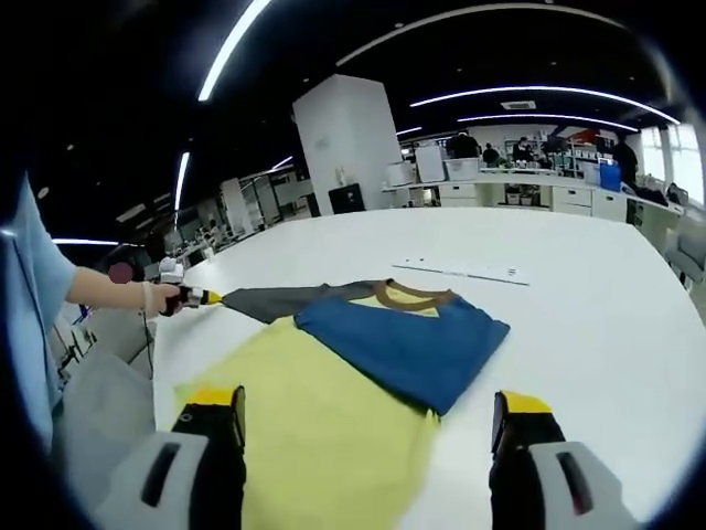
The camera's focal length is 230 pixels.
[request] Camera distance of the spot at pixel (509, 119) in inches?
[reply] 153.8 inches.
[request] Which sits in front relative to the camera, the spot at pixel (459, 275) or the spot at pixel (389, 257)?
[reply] The spot at pixel (459, 275).
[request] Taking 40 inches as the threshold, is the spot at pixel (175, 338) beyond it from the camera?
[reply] No.
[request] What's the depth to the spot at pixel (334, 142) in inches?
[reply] 103.6 inches.
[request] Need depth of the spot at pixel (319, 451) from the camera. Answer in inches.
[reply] 6.6 inches.
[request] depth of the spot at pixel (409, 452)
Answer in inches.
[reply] 5.8 inches.
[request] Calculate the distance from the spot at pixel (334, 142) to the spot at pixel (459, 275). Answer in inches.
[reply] 114.6 inches.
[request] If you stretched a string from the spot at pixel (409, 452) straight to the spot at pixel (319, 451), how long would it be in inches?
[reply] 3.2 inches.
